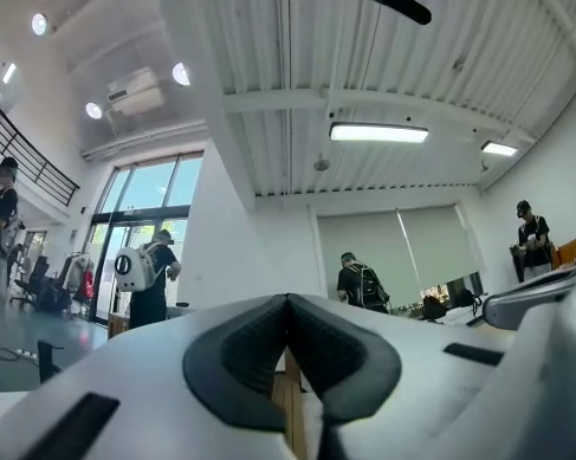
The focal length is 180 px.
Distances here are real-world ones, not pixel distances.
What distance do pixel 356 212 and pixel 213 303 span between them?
2848mm

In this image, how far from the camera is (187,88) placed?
128.08 inches

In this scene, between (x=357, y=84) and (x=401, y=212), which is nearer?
(x=357, y=84)

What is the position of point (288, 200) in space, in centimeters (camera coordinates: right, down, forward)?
(0.0, -51.9, 310.1)

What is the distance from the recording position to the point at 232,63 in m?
1.09

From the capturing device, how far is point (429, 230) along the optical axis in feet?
10.36

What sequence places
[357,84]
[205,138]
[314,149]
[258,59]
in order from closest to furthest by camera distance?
[258,59] → [357,84] → [314,149] → [205,138]

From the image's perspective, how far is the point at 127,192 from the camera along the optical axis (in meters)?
3.73

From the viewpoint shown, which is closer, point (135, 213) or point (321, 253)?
point (321, 253)

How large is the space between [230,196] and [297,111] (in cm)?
209.8

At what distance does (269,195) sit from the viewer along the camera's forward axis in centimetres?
313.5

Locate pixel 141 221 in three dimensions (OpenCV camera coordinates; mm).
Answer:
(-3322, -110, 3375)

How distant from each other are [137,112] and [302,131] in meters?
4.71

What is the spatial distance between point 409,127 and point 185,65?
7.111ft

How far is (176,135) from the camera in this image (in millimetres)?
3780

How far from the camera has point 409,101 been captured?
1394mm

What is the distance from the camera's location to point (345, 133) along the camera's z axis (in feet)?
4.99

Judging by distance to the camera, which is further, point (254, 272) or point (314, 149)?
point (254, 272)

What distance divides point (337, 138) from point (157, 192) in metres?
4.24

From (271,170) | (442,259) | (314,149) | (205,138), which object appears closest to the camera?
(314,149)

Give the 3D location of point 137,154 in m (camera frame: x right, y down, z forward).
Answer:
(-4.094, -1.954, 3.696)

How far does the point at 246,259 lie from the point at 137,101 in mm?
4712

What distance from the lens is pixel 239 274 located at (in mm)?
2729
